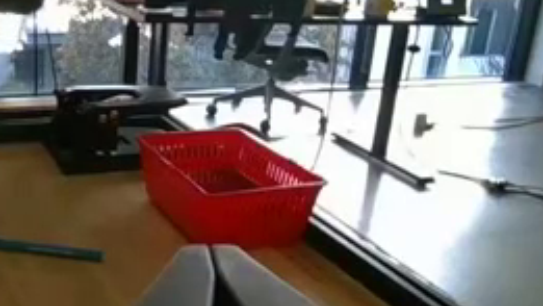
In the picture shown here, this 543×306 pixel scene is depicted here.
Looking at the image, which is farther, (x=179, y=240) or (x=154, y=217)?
(x=154, y=217)

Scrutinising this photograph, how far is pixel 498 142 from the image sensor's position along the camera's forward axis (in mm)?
4058

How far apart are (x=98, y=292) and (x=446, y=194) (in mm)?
2862

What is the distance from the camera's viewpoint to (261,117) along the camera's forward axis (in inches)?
151.00

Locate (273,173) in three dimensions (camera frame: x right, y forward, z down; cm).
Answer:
(-0.1, 61.4, 1.9)

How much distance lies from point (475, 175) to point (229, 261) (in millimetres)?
3496

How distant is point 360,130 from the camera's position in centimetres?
388.0

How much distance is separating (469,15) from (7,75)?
2.242 m

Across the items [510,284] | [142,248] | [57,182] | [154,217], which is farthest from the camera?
[510,284]

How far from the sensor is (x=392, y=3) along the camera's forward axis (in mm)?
2948

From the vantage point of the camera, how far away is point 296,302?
0.276 feet

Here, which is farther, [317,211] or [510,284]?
[510,284]

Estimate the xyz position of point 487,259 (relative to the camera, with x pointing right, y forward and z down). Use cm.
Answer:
(75.0, 256.6, 37.8)

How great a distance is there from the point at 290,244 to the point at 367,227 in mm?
2174

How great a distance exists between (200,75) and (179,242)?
10.969ft

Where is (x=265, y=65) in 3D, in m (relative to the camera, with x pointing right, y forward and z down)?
(-0.049, 3.792, -0.482)

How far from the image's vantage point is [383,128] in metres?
3.557

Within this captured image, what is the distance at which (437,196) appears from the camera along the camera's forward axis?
313.6cm

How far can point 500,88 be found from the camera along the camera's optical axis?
5347 mm

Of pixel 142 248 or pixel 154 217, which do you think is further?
pixel 154 217

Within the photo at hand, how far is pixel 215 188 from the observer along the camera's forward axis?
637mm

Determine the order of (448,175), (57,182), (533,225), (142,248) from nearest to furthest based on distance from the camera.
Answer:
(142,248)
(57,182)
(533,225)
(448,175)

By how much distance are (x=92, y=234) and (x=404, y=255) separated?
81.96 inches
